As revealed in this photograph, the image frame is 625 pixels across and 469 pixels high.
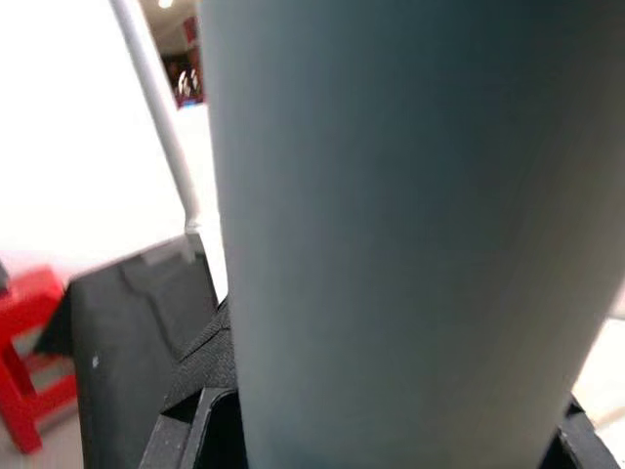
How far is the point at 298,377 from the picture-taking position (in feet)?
0.183

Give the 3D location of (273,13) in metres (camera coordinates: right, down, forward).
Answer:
(-0.004, -0.022, 0.039)

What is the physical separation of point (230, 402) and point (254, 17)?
5.8 cm

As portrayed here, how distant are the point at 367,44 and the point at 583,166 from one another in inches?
0.99

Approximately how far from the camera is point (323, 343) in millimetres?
51

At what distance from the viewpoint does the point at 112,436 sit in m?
0.269

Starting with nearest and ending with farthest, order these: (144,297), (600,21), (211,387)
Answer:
(600,21) < (211,387) < (144,297)

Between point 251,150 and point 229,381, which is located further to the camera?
point 229,381

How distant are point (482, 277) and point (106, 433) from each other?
1.027 feet

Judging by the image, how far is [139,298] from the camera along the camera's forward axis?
0.430 metres

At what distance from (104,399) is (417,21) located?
34.9 centimetres

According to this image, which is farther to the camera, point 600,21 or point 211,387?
point 211,387

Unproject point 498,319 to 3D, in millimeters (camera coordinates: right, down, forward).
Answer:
(22, 11, 46)

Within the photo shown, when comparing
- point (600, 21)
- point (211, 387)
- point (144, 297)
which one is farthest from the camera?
point (144, 297)

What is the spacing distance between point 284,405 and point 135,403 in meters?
0.285

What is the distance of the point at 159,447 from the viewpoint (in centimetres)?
6.0

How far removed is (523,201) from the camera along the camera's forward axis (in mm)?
40

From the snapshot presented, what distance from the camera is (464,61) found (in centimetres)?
3.6

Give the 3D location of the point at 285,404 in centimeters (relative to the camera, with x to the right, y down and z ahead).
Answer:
(-0.4, 2.6, 5.9)

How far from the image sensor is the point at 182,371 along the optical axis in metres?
0.072

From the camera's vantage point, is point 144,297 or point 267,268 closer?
point 267,268

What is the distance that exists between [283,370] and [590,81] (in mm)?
50

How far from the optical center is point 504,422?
5.6 centimetres
